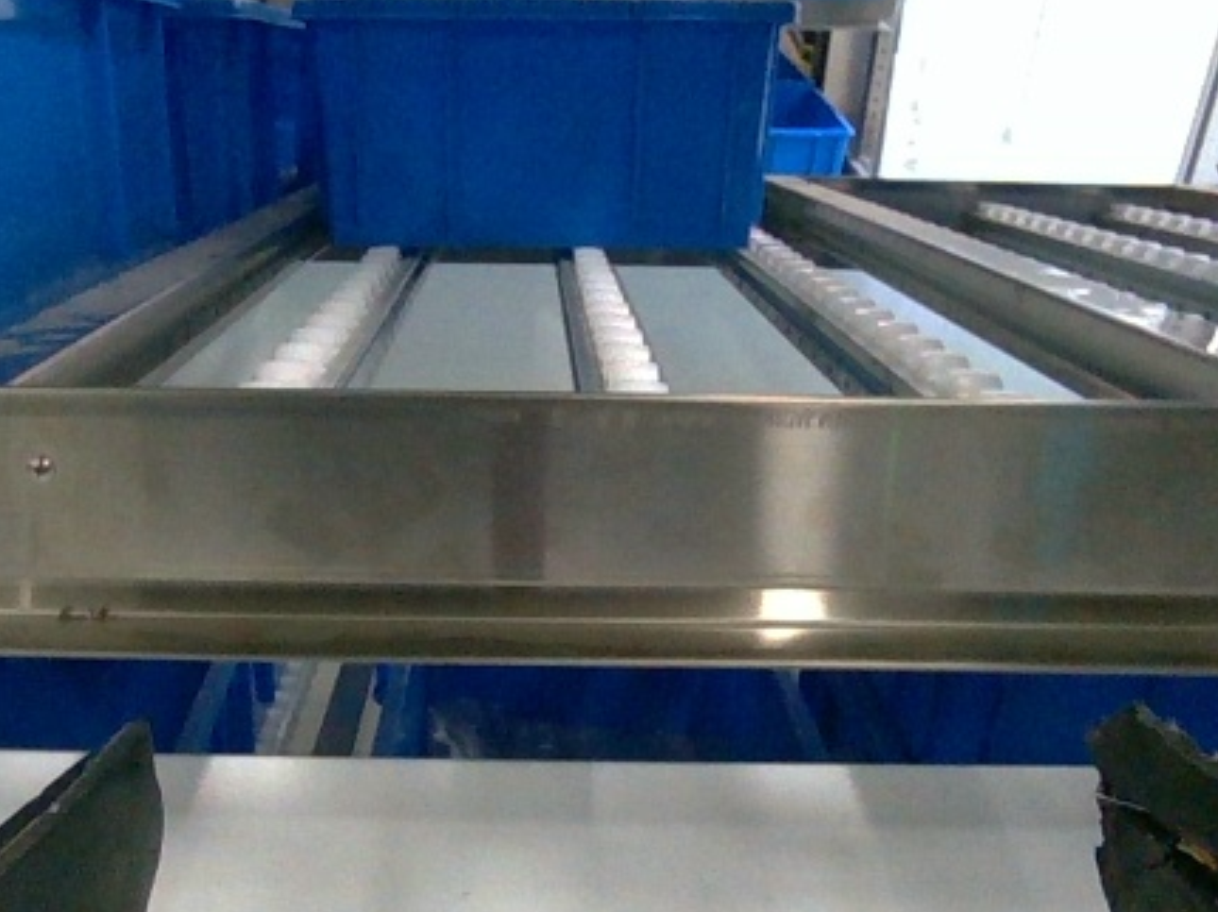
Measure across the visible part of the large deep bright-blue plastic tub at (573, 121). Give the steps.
True size ≈ 31.1 cm
Opposite edges: (323, 119), (762, 123)
Size in pixels = sqrt((762 - 323)^2 + (123 - 119)^2) = 439 px
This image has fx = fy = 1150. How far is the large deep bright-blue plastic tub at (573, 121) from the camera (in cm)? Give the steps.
Depth = focal length * true size / size in pixels = 1150 * 31.1 / 439 = 81.5 cm
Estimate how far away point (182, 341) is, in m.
0.59
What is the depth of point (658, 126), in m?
0.81
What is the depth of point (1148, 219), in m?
1.16
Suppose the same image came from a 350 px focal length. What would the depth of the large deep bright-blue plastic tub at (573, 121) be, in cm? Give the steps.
Depth = focal length * true size / size in pixels = 350 * 31.1 / 439 = 24.8 cm
